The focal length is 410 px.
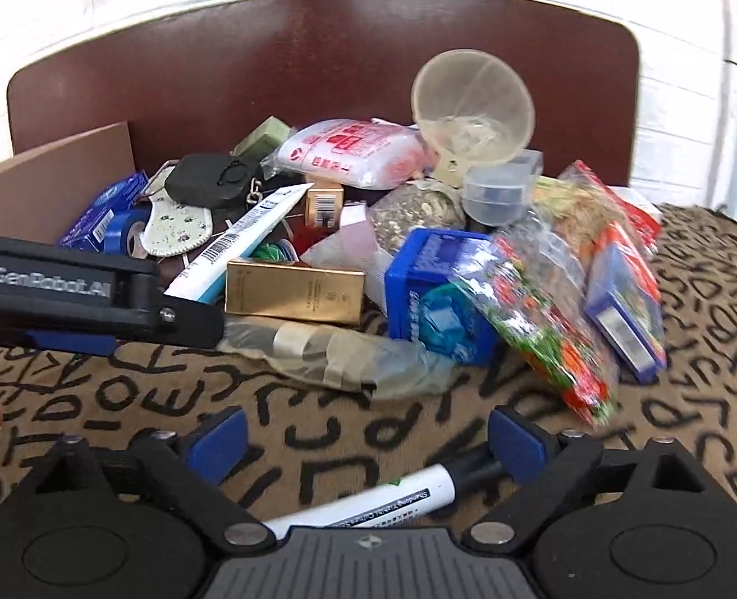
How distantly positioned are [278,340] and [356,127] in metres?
0.187

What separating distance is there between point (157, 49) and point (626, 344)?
0.537 meters

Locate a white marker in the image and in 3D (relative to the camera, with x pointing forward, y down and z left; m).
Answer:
(376, 501), at (0.133, 0.069, -0.003)

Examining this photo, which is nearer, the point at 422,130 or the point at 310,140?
the point at 422,130

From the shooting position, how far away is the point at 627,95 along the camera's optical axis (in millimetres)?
402

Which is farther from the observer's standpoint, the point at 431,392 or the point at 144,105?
the point at 144,105

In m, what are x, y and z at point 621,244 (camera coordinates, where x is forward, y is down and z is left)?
(0.232, -0.036, -0.161)

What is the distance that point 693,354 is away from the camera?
20.9 centimetres

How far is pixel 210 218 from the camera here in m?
0.316

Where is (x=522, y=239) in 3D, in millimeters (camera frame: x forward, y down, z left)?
(195, -30, -75)

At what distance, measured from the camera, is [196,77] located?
0.408 m

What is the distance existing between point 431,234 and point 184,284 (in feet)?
0.496

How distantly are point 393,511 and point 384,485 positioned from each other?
0.012 meters

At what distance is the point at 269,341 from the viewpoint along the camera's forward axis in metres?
0.219

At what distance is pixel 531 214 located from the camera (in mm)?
235

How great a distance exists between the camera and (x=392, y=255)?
259mm

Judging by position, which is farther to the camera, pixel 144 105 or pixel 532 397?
pixel 144 105

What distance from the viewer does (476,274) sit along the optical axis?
0.182m
